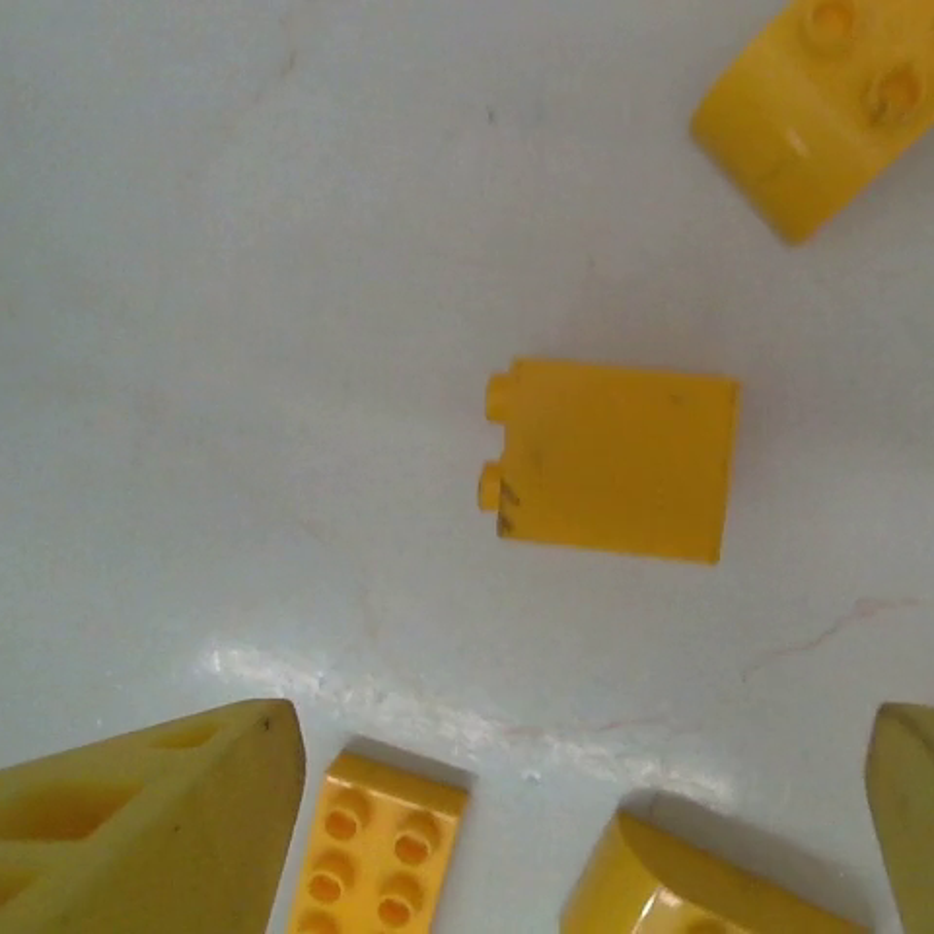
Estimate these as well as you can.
> If I nudge the yellow-orange lego block located at column 388, row 822 closer to the yellow lego located at column 615, row 456, which way does it travel in the photo, right or left?
Right.
> With image rows numbered from the top starting at zero, is the row number of the yellow lego located at column 615, row 456 smaller than that of the yellow-orange lego block located at column 388, row 822?
Yes.
> From the camera's view, which side of the yellow-orange lego block located at column 388, row 822 should I push, left or right, to slide it away from the yellow lego located at column 615, row 456?
Right.
